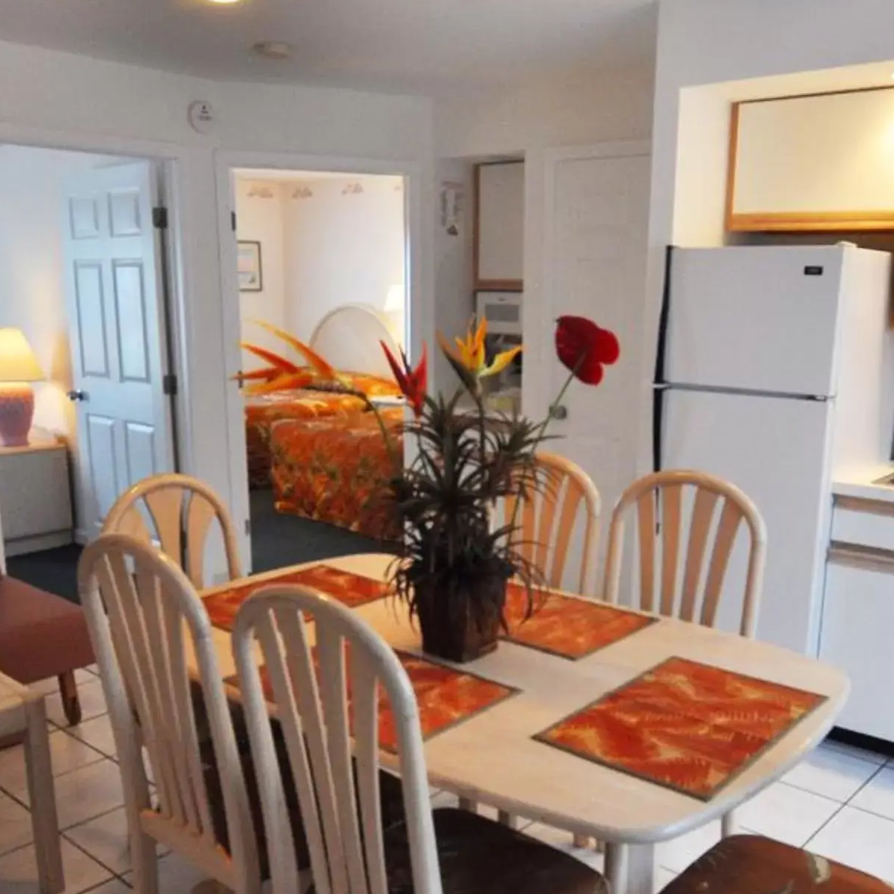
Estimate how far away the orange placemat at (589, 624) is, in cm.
218.8
